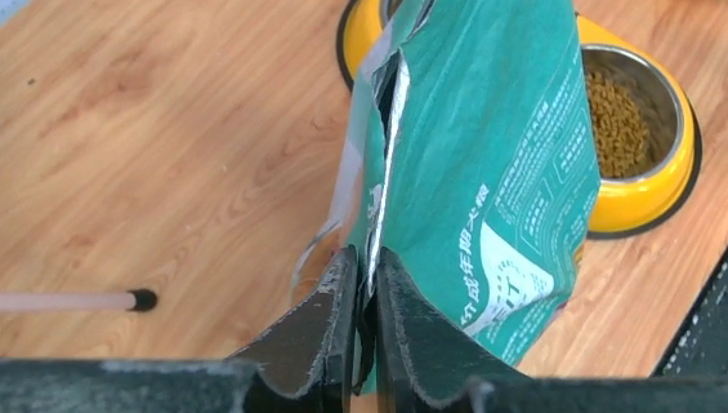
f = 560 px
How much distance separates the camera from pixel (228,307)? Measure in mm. 486 millimetres
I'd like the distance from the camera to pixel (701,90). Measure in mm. 549 millimetres
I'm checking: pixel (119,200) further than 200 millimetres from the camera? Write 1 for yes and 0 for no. 1
